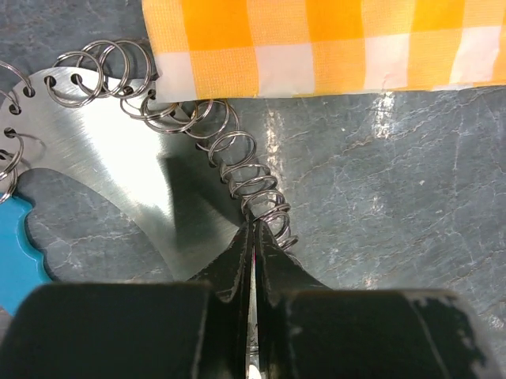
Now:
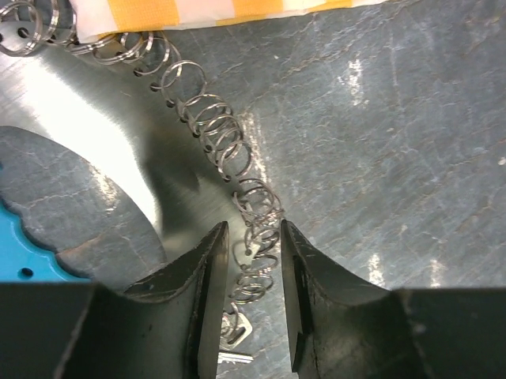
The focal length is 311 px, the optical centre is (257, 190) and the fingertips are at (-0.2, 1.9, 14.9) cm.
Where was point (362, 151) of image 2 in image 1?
[406, 228]
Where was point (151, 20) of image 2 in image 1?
[231, 92]
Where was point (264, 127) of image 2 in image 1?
[316, 195]
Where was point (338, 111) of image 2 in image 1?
[392, 188]
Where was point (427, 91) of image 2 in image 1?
[484, 179]
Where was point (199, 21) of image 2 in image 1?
[277, 94]
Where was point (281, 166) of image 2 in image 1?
[324, 234]
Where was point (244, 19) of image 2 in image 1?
[321, 94]
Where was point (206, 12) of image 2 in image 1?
[286, 86]
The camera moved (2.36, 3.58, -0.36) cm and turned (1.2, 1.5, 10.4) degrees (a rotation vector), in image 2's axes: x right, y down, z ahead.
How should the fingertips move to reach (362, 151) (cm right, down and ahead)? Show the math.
In image 1: (406, 228)
Lens distortion: small
Without the rotation = (406, 228) rotated by (-1.2, -1.5, -10.4) degrees = (401, 208)
Shift in y = 208 - 151 = 57 px
Pixels from centre = 208 - 190 = 18 px
Depth = (focal length * move down - pixels from centre * move ahead) / shift = (311 * 3.58 - 18 * (-0.36)) / 57 = (1113.38 - (-6.48)) / 57 = 1119.86 / 57 = 19.6 cm
Right of the camera = (x - centre x) * depth / focal length = (362 - 257) * 19.6 / 311 = 6.6 cm
Down from the camera = (y - centre y) * depth / focal length = (151 - 190) * 19.6 / 311 = -2.5 cm
From the fingertips = (right, down, depth) - fingertips = (6.6, -2.5, 19.6) - (-0.2, 1.9, 14.9) = (6.8, -4.4, 4.7) cm
If I closed now, would that point be between the fingertips? no
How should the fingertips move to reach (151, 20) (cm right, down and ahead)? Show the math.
In image 1: (231, 92)
Lens distortion: small
Without the rotation = (231, 92) rotated by (-1.2, -1.5, -10.4) degrees = (206, 106)
Shift in y = 106 - 20 = 86 px
Pixels from centre = 106 - 190 = -84 px
Depth = (focal length * move down - pixels from centre * move ahead) / shift = (311 * 3.58 - (-84) * (-0.36)) / 86 = (1113.38 - 30.24) / 86 = 1083.14 / 86 = 12.6 cm
Right of the camera ~ -4.4 cm
Down from the camera ~ -7.0 cm
From the fingertips = (right, down, depth) - fingertips = (-4.4, -7.0, 12.6) - (-0.2, 1.9, 14.9) = (-4.2, -8.9, -2.3) cm
If I closed now, would that point be between the fingertips? no
